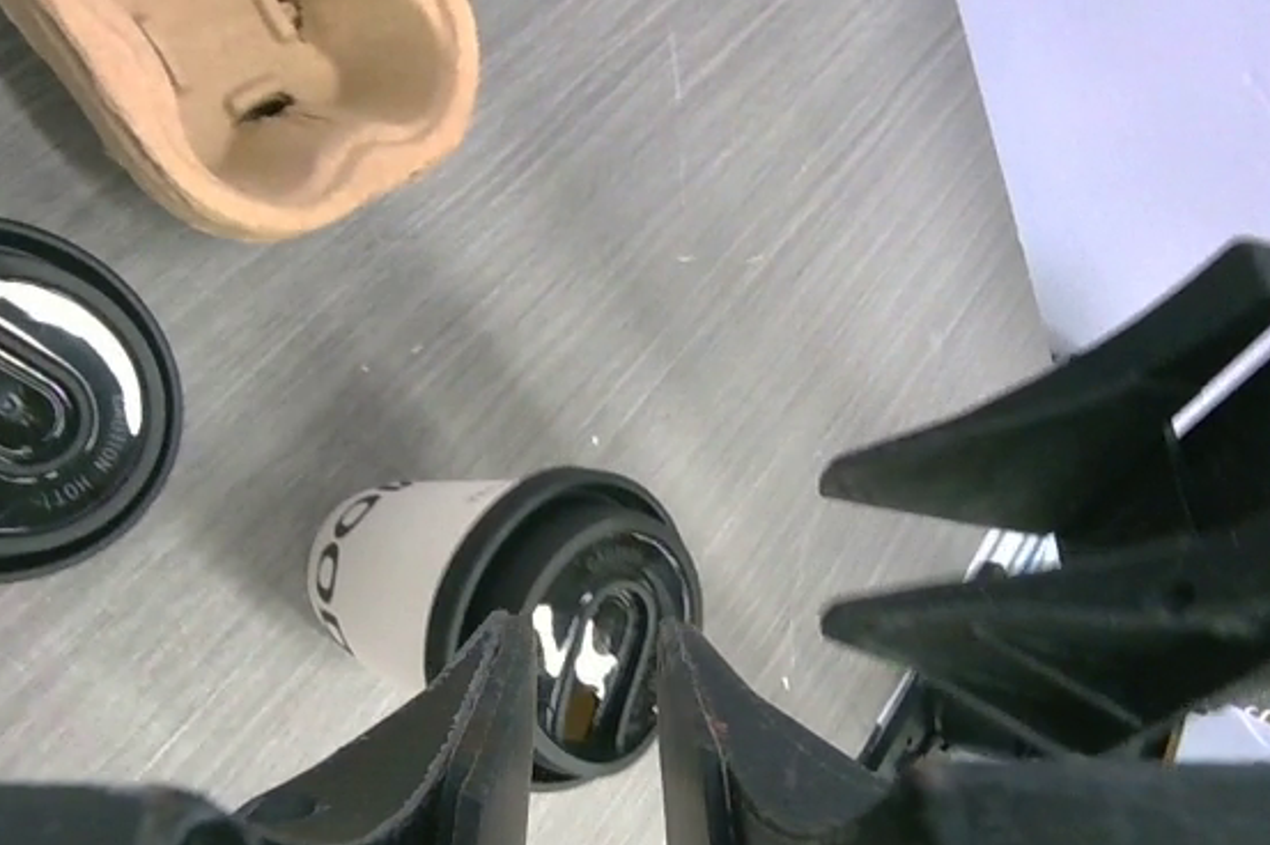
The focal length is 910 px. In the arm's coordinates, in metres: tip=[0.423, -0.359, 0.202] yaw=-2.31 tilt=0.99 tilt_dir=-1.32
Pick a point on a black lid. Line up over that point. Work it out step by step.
Black lid: pixel (26, 370)
Going straight down, the gripper lands at: (228, 530)
Offset right in the image ≈ -0.059 m
Offset up in the image ≈ 0.047 m
Image right, in the arm's axes = (cos(yaw), sin(yaw)) = (cos(-2.31), sin(-2.31)) = (-0.674, -0.739)
Image up, in the arm's axes = (-sin(yaw), cos(yaw)) = (0.739, -0.674)
Move = offset right · image right + offset up · image up = -0.059 · (-0.674, -0.739) + 0.047 · (0.739, -0.674) = (0.074, 0.012) m
Goal = tip + move = (0.423, -0.359) + (0.074, 0.012) = (0.497, -0.347) m
Distance to move = √(0.074² + 0.012²) = 0.075 m
Lined up to begin with (within 0.02 m)? 0.075 ≥ 0.02, so no
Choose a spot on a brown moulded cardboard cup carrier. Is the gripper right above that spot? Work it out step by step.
Brown moulded cardboard cup carrier: pixel (272, 95)
Going straight down, the gripper lands at: (228, 530)
Offset right in the image ≈ 0.008 m
Offset up in the image ≈ 0.131 m
Image right, in the arm's axes = (cos(yaw), sin(yaw)) = (cos(-2.31), sin(-2.31)) = (-0.674, -0.739)
Image up, in the arm's axes = (-sin(yaw), cos(yaw)) = (0.739, -0.674)
Move = offset right · image right + offset up · image up = 0.008 · (-0.674, -0.739) + 0.131 · (0.739, -0.674) = (0.091, -0.094) m
Goal = tip + move = (0.423, -0.359) + (0.091, -0.094) = (0.514, -0.453) m
Distance to move = √(0.091² + (-0.094)²) = 0.131 m
Lined up (within 0.02 m)? 0.131 ≥ 0.02, so no
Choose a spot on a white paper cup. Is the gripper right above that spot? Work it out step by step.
White paper cup: pixel (577, 549)
Going straight down, the gripper lands at: (228, 530)
Offset right in the image ≈ 0.041 m
Offset up in the image ≈ 0.004 m
Image right, in the arm's axes = (cos(yaw), sin(yaw)) = (cos(-2.31), sin(-2.31)) = (-0.674, -0.739)
Image up, in the arm's axes = (-sin(yaw), cos(yaw)) = (0.739, -0.674)
Move = offset right · image right + offset up · image up = 0.041 · (-0.674, -0.739) + 0.004 · (0.739, -0.674) = (-0.025, -0.033) m
Goal = tip + move = (0.423, -0.359) + (-0.025, -0.033) = (0.398, -0.392) m
Distance to move = √((-0.025)² + (-0.033)²) = 0.041 m
Lined up (within 0.02 m)? 0.041 ≥ 0.02, so no
